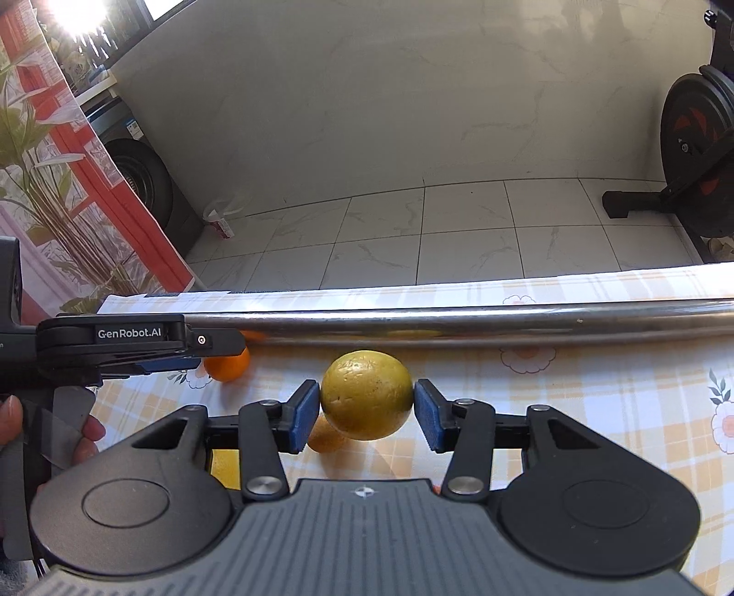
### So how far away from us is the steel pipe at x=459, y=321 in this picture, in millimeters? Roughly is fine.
210 mm

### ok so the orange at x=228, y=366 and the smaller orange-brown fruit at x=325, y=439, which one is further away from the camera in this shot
The orange

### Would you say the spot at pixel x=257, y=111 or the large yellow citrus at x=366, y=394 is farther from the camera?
The spot at pixel x=257, y=111

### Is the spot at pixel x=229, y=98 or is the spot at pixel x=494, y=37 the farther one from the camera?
The spot at pixel x=229, y=98

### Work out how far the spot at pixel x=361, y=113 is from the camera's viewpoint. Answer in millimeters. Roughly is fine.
1034 mm

